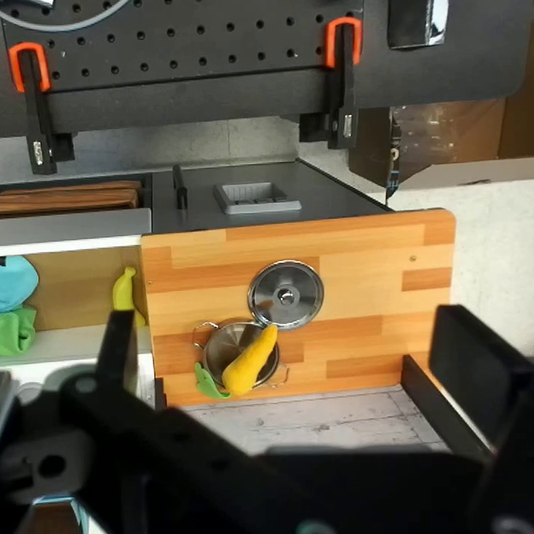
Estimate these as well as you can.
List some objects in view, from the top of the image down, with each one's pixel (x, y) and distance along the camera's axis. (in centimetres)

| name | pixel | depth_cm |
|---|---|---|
| black orange clamp | [343, 45] | 49.5 |
| black orange clamp | [30, 73] | 48.3 |
| wooden cutting board | [385, 277] | 68.9 |
| metal pot lid | [288, 294] | 68.6 |
| metal pot | [228, 340] | 69.5 |
| yellow corn toy | [240, 376] | 66.1 |

